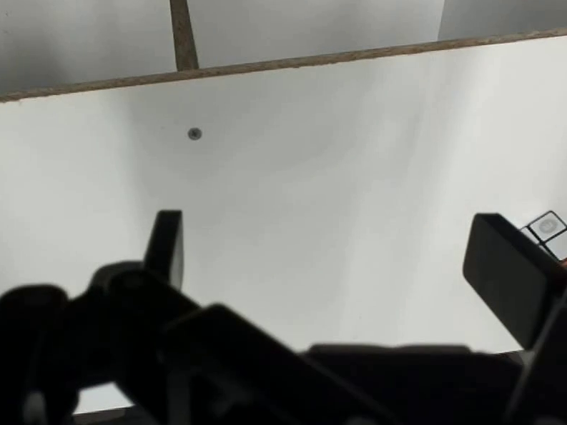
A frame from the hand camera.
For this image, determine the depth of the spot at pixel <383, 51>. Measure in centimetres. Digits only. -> 29.7
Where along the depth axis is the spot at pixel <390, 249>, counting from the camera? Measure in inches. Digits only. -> 15.4
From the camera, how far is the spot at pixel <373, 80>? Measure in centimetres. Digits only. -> 30.2
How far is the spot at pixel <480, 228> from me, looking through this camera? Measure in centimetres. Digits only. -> 16.0
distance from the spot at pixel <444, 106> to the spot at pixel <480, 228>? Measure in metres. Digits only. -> 0.180
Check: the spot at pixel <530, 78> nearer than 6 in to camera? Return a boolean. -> False
